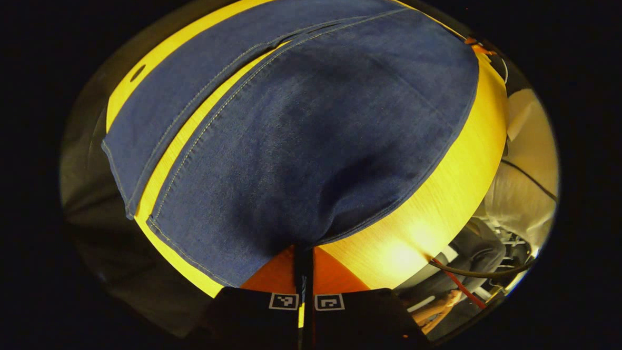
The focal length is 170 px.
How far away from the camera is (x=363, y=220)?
0.12 m

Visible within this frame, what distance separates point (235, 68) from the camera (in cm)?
11.3

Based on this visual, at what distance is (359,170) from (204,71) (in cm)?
18.0

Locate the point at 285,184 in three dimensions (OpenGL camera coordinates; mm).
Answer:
(-18, -7, -116)

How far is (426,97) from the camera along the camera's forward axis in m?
0.11

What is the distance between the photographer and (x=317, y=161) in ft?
0.38

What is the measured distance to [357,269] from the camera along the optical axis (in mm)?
123

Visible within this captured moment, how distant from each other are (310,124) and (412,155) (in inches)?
3.14

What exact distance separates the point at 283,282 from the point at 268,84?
0.15 metres

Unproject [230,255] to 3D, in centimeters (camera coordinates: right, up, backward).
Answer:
(-7.1, -8.0, -12.0)

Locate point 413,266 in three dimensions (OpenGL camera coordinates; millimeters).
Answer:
(103, -102, -121)

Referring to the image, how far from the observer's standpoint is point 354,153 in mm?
113

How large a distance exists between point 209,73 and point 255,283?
7.74 inches

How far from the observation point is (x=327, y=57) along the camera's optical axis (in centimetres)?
10.7

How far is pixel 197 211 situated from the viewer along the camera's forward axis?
4.70 inches

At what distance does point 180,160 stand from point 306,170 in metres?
0.12

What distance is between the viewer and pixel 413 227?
0.12m

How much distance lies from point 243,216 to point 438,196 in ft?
0.55
